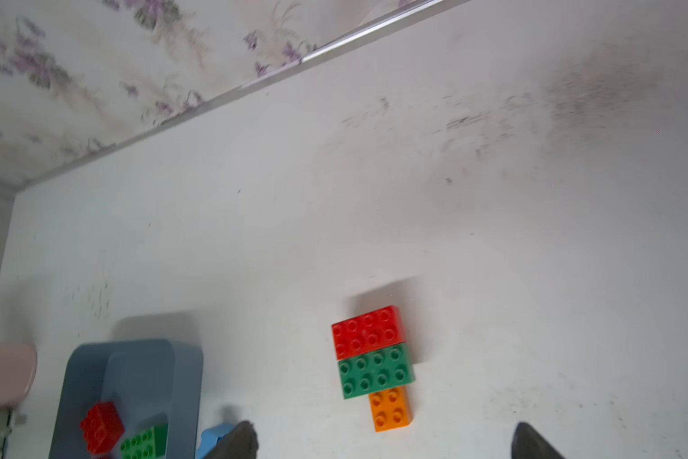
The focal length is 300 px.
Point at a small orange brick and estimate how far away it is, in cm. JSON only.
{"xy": [391, 408], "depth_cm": 27.0}
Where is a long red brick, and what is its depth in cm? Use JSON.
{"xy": [368, 332], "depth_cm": 27.2}
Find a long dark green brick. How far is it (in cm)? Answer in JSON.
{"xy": [377, 370], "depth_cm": 26.2}
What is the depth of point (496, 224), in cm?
29.8
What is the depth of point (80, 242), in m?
0.499
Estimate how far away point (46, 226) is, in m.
0.539
